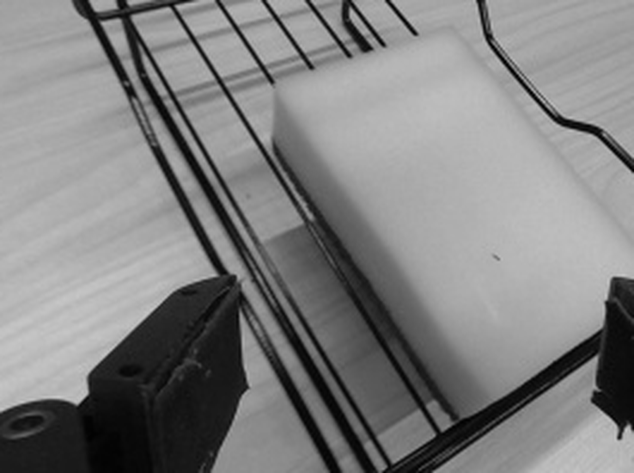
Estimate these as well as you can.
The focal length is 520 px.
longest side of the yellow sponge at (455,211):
11 cm.
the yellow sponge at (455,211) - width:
7 cm.
